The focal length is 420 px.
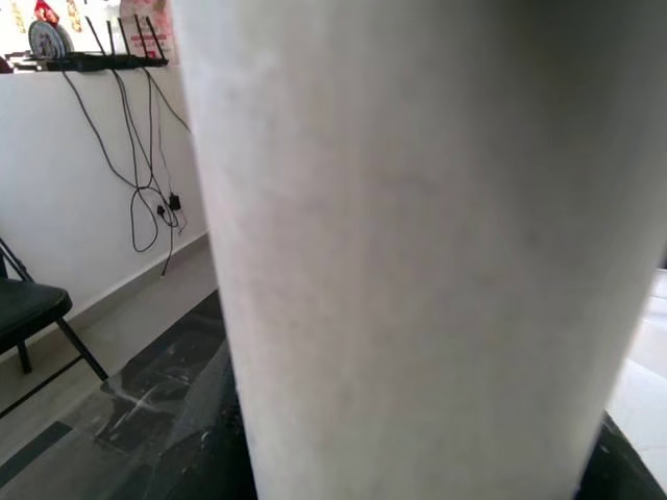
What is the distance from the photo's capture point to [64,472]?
0.757 ft

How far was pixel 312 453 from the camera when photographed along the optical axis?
63 millimetres

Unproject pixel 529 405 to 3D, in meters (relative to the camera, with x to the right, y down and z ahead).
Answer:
(0.026, 0.021, 0.055)

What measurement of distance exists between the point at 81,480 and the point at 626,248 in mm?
275

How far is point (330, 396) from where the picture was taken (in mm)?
58

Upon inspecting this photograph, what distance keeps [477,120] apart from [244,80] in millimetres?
26

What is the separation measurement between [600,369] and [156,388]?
27.2 cm

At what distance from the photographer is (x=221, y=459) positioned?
2.54 inches

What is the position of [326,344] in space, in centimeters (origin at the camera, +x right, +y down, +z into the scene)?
(-0.1, 1.3, 5.5)

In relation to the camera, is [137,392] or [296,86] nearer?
[296,86]

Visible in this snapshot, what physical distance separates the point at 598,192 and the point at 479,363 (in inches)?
0.94

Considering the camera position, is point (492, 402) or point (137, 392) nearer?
point (492, 402)

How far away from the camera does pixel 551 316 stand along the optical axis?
1.96 inches

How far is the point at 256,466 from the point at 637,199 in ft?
0.217

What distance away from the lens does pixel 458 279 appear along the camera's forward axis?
0.048 meters

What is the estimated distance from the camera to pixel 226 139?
0.051m

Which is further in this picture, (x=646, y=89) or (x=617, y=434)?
(x=617, y=434)

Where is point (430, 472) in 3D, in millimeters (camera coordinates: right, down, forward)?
(14, 33, 60)

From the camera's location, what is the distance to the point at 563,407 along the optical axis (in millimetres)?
57

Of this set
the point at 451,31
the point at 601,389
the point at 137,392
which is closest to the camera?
the point at 451,31

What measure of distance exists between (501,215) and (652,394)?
0.262 m

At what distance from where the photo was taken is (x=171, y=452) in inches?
2.58

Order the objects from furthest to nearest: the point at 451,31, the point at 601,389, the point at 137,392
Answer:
the point at 137,392 → the point at 601,389 → the point at 451,31
